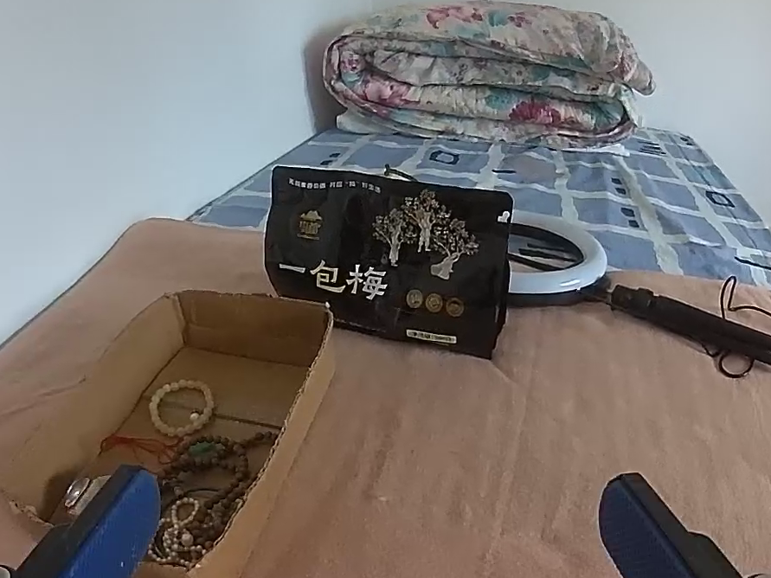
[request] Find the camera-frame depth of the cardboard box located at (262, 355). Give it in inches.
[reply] ~18.8in.
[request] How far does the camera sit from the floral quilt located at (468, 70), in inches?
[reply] ~42.9in.
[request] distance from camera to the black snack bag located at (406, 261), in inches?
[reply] ~18.9in.
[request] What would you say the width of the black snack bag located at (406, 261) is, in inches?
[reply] ~5.7in.
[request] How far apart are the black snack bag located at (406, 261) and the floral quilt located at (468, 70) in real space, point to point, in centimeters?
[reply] ~80.6cm.
